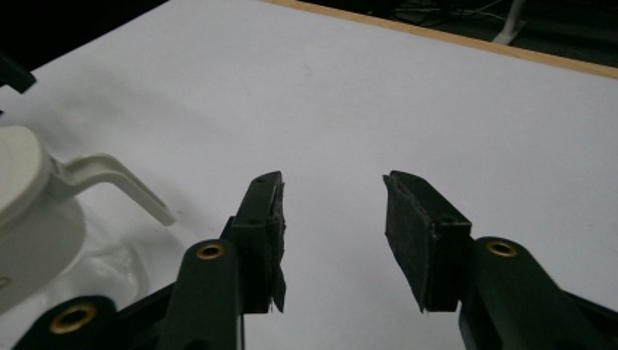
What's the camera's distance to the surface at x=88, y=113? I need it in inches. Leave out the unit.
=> 14.6
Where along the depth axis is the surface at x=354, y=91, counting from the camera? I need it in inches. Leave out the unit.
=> 13.4
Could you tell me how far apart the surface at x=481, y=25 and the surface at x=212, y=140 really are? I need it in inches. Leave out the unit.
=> 70.3
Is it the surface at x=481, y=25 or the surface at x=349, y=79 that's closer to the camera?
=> surface at x=349, y=79
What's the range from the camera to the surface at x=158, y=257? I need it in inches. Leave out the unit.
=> 9.5
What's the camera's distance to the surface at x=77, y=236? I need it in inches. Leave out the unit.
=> 6.5
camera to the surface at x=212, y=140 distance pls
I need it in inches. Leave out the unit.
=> 12.4
